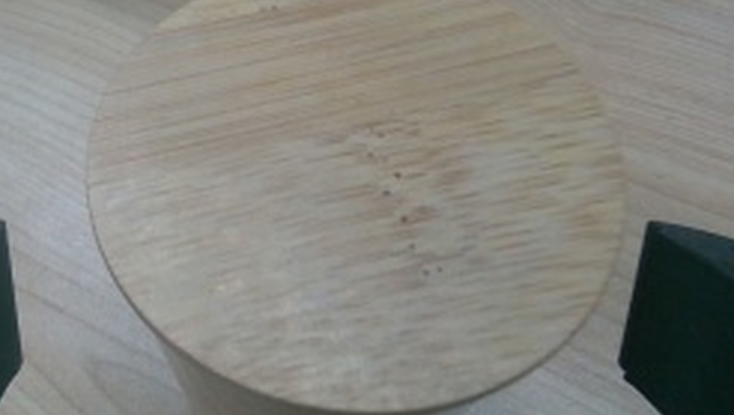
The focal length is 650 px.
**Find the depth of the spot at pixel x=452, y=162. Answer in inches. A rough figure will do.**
3 in.

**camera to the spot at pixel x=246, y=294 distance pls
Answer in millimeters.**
70 mm.

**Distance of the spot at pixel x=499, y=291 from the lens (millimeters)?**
74 mm.

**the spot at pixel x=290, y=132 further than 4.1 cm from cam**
Yes.

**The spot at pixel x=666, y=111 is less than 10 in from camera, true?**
Yes.

